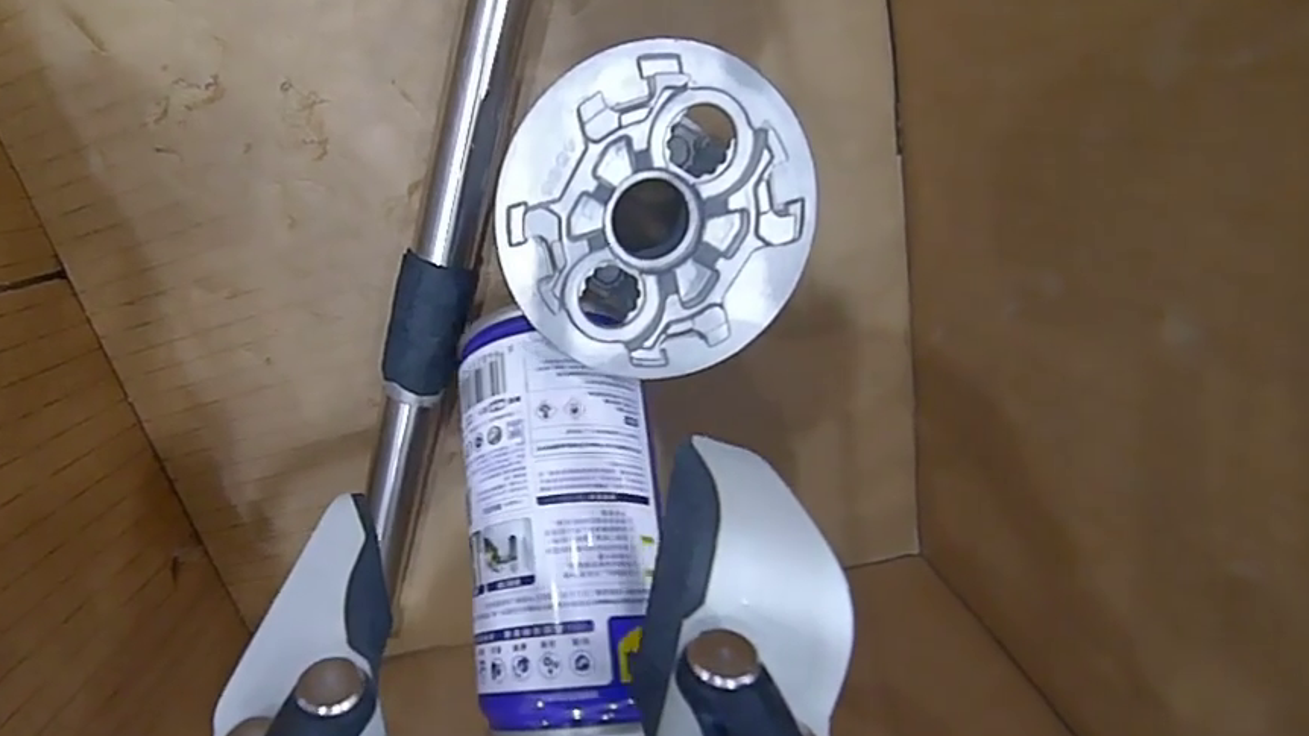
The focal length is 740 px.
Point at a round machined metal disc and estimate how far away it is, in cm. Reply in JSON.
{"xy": [653, 198], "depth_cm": 13.3}
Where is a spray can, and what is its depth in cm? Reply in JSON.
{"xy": [551, 436], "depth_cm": 15.4}
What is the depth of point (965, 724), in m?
0.160
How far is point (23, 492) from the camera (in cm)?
17.2
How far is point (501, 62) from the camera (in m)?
0.163
